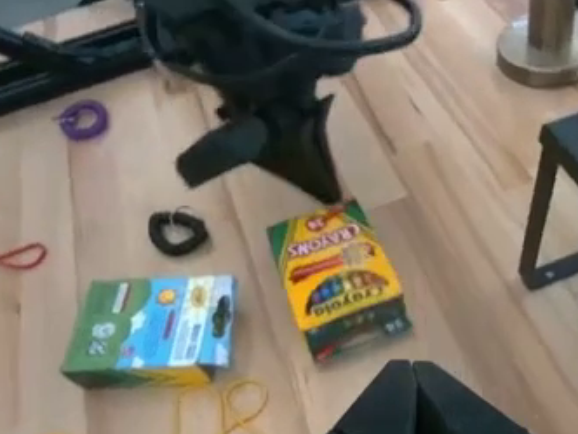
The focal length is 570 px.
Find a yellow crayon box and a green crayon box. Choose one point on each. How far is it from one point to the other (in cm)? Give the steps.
Yellow crayon box: at (338, 283), depth ≈ 35.8 cm
Green crayon box: at (154, 332), depth ≈ 37.9 cm
Gap in the image plane ≈ 13.0 cm
Depth gap = 37.9 − 35.8 = 2.1 cm
Total distance = √(gap in the image plane² + depth gap²) = √(13.0² + 2.1²) = 13.2 cm
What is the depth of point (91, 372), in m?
0.370
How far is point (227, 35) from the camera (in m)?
0.347
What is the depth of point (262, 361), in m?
0.386
